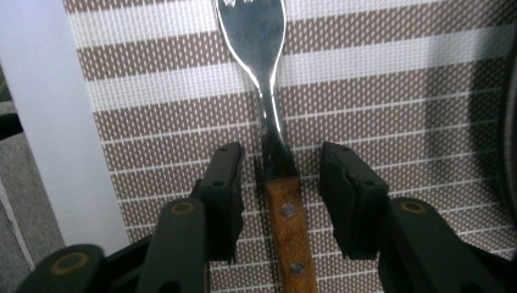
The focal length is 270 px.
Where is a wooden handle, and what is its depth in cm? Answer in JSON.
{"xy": [282, 188], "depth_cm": 9.1}
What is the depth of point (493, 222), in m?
0.12
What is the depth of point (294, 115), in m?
0.10
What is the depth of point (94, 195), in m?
0.11
